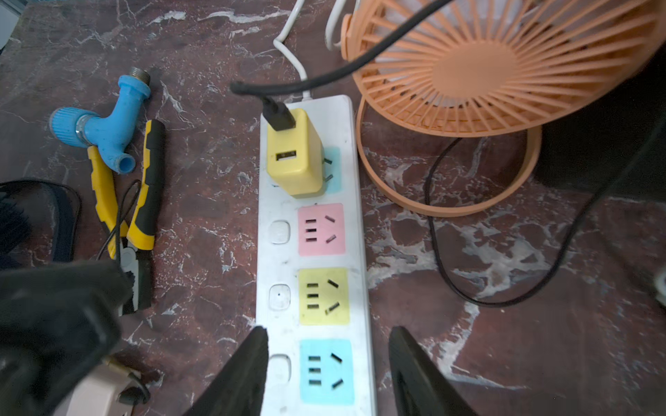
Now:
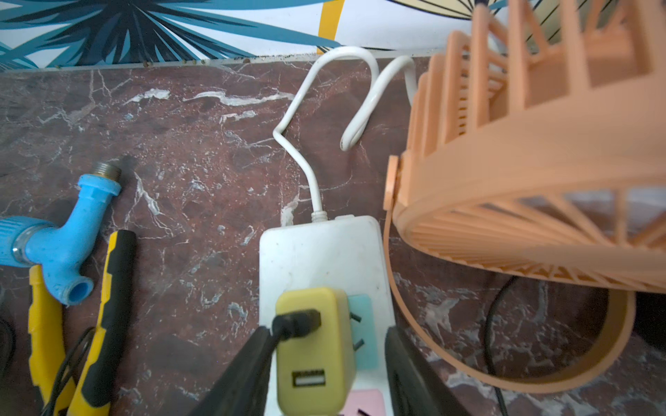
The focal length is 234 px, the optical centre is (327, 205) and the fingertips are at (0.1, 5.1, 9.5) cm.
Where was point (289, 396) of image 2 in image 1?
[273, 165]
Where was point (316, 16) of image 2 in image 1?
out of view
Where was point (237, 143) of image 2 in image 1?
[244, 54]
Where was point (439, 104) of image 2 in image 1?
out of view
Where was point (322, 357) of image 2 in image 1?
[294, 143]
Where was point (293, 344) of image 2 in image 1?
[276, 135]
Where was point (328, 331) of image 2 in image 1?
[299, 131]
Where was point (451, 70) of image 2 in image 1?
out of view
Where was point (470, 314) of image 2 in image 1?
[418, 174]
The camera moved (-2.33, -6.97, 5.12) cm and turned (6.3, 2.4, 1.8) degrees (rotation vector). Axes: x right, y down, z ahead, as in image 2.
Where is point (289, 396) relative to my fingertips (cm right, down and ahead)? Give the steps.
Match in image 1: (273, 165)
Lens distortion: small, but non-square pixels can throw off triangulation
Estimated depth ≈ 8.3 cm
Right of the camera ≈ -1.3 cm
Down from the camera ≈ 6.4 cm
From the fingertips = (right, down, depth) - fingertips = (-1.3, 6.4, 8.3) - (0.1, 5.1, 9.5) = (-1.4, 1.3, -1.2) cm
Would closing now pinch that exact spot? yes
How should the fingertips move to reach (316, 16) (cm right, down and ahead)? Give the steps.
Match in image 1: out of view, so can't triangulate
Estimated depth ≈ 23.0 cm
Right of the camera ≈ -1.1 cm
Down from the camera ≈ -17.4 cm
From the fingertips = (right, down, depth) - fingertips = (-1.1, -17.4, 23.0) - (0.1, 5.1, 9.5) = (-1.2, -22.5, 13.5) cm
Would closing now pinch that exact spot? no
